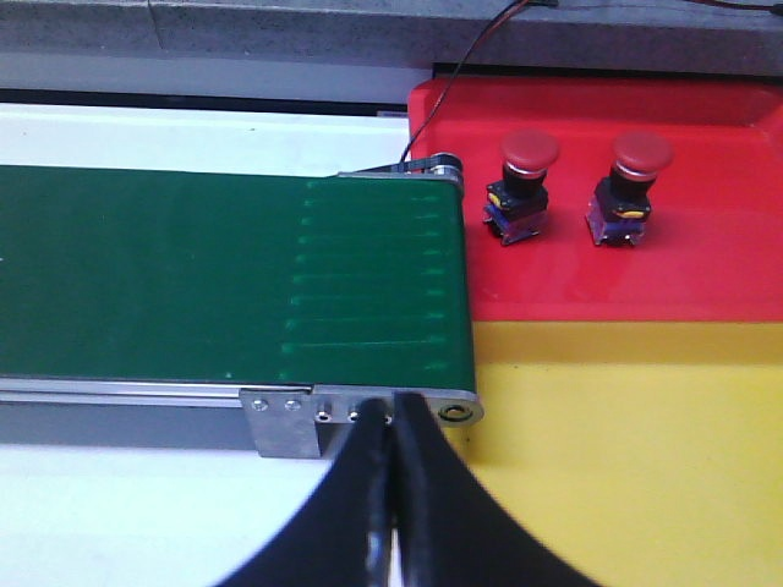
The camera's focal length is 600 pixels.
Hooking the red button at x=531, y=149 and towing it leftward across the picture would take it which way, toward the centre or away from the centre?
toward the centre
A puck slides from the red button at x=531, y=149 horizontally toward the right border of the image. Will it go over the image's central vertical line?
no
